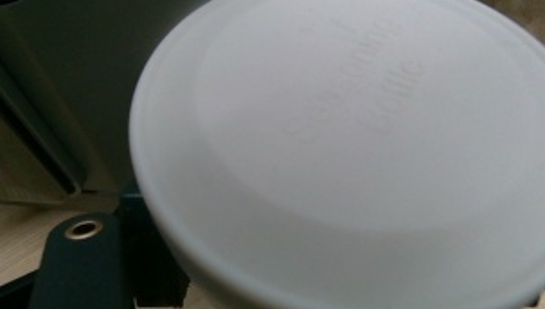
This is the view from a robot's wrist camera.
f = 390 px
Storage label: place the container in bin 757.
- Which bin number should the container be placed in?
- The container should be placed in bin 757.
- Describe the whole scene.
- A large, round, pale lid fills most of the view, seen close up from above. Dark parts show beside and below it at the left, with a dark panel behind. Some light, wood-like surface is visible at the left edge.
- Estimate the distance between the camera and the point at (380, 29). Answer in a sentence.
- The distance from the camera to the point at (380, 29) is 86 mm.
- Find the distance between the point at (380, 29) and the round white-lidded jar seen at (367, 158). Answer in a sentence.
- The distance of the point at (380, 29) from the round white-lidded jar seen at (367, 158) is about 35 mm.
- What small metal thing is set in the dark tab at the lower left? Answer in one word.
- Ring
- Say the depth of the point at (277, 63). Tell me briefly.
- The camera depth at the point at (277, 63) is 80 mm.
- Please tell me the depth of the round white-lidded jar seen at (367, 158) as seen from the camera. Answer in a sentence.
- The camera depth at the round white-lidded jar seen at (367, 158) is 67 mm.
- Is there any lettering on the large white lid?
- Yes, there is faint lettering on the lid.
